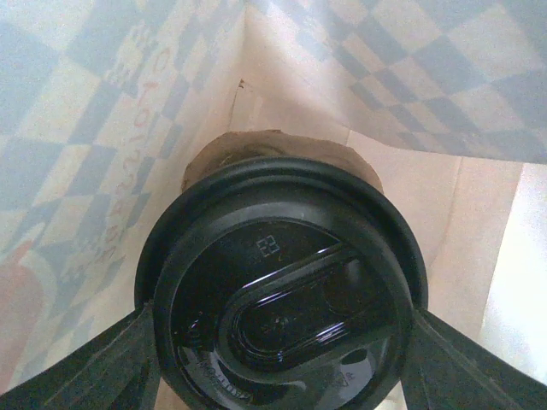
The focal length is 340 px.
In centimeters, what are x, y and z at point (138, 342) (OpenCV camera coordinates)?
(-3.0, 3.1, 7.6)

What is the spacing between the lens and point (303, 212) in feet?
0.284

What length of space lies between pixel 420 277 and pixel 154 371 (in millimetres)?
79

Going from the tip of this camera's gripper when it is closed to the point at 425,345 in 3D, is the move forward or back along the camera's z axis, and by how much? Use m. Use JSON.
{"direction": "back", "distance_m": 0.022}

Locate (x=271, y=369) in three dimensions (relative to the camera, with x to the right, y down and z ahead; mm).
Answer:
(0, 45, 91)

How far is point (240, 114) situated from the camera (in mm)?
208

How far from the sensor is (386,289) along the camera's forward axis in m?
0.085

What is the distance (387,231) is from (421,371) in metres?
0.037

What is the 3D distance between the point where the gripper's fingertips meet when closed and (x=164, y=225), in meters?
0.043

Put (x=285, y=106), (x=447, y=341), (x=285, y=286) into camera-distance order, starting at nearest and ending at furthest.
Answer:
(x=447, y=341) < (x=285, y=286) < (x=285, y=106)

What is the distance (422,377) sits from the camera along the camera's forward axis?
78mm

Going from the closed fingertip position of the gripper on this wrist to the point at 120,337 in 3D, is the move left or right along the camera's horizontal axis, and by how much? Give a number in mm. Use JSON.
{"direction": "left", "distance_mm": 35}

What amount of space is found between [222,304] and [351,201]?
0.150 ft

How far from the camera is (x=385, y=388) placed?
0.090m

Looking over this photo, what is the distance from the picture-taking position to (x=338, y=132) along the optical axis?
0.716 feet

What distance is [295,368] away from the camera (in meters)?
0.092

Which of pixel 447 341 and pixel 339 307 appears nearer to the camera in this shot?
pixel 447 341

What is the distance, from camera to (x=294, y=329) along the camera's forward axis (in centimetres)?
9.1

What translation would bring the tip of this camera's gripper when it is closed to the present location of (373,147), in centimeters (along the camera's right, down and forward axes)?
(6.6, -7.3, 12.8)

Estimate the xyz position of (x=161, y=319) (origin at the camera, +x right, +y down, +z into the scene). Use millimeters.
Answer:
(-28, 29, 86)

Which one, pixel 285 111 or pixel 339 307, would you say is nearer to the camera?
pixel 339 307

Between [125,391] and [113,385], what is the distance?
1.0 cm

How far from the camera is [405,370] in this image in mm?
86

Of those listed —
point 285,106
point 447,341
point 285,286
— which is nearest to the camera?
point 447,341

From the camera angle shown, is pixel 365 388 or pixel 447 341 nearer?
pixel 447 341

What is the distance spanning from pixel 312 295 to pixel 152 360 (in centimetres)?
4.4
